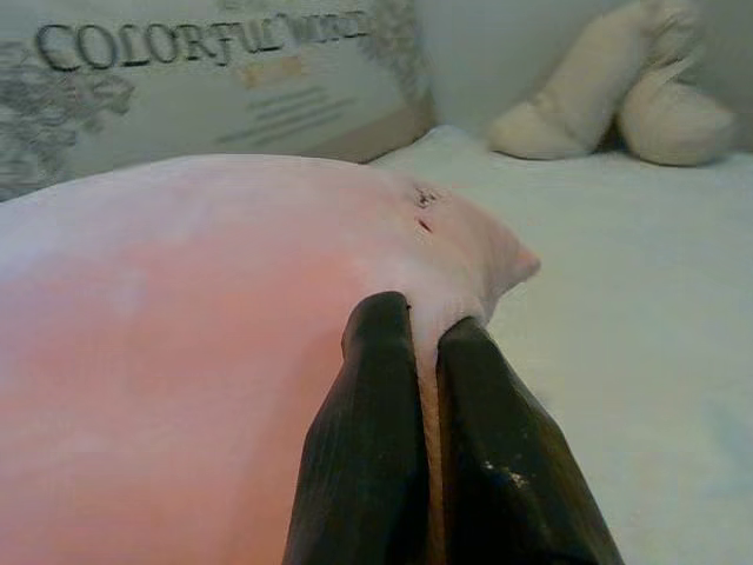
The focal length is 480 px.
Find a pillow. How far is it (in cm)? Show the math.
Location: (562, 123)
Edge pixels: (559, 68), (611, 118)
Span in pixels = sqrt((611 - 559)^2 + (118 - 68)^2) = 72 px
Real span: about 16.2 cm
Distance from the camera = focal length * real span / span in pixels = 480 * 16.2 / 72 = 108.0 cm
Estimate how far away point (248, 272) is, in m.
0.140
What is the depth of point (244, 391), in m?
0.110
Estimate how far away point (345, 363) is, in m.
0.074
